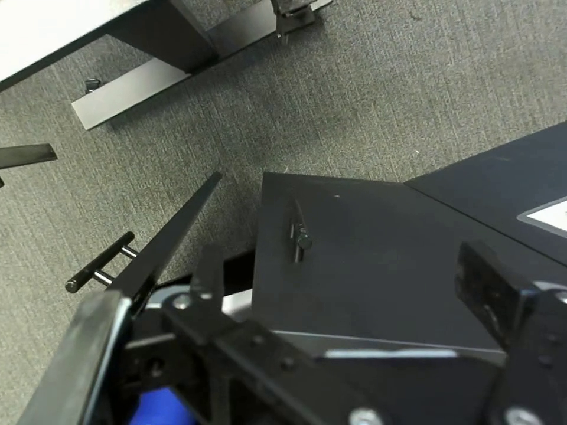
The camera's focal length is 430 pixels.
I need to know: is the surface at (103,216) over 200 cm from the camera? nope
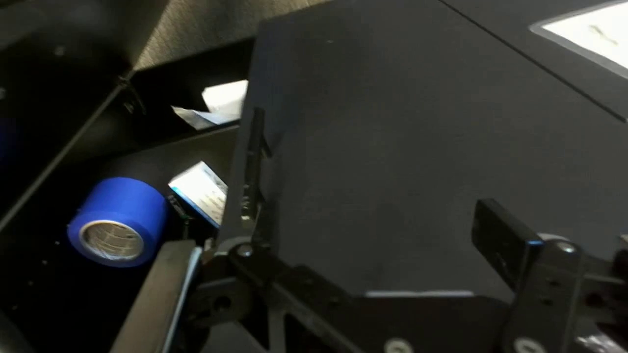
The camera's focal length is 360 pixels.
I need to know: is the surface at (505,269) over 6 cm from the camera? yep
